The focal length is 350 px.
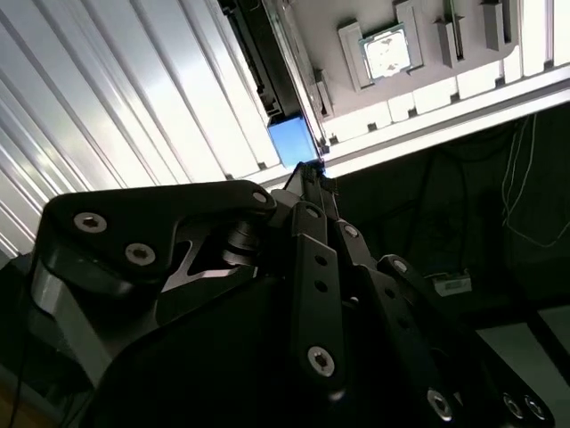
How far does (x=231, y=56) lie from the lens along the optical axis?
320mm

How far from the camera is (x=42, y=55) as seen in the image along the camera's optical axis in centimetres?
32.6

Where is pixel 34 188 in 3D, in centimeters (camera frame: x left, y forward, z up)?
(29.2, 40.8, 2.8)

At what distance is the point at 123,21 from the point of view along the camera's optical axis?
30.8 cm

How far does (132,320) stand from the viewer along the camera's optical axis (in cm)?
7.0

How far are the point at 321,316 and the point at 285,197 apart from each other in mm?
68

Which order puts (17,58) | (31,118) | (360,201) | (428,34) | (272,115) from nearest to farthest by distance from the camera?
1. (272,115)
2. (428,34)
3. (17,58)
4. (31,118)
5. (360,201)

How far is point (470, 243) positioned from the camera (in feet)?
4.610

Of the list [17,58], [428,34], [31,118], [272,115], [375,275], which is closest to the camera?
[375,275]

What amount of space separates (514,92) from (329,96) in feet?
0.567

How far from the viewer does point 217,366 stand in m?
0.063

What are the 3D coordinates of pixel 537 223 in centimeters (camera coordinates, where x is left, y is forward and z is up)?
(-97.9, 134.4, -4.3)

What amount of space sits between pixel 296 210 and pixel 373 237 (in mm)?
1349

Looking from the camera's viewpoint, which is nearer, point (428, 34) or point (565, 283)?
point (428, 34)

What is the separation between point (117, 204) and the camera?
0.266 feet

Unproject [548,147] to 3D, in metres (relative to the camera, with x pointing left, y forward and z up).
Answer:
(-0.908, 1.196, 0.222)

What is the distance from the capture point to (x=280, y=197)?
0.439 ft

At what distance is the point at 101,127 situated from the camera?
1.189 feet

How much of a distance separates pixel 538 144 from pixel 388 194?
0.522 meters

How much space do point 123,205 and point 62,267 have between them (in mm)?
19

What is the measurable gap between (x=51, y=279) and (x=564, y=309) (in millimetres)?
2041

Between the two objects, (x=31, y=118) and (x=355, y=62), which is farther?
(x=31, y=118)

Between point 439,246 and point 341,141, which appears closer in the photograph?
point 341,141
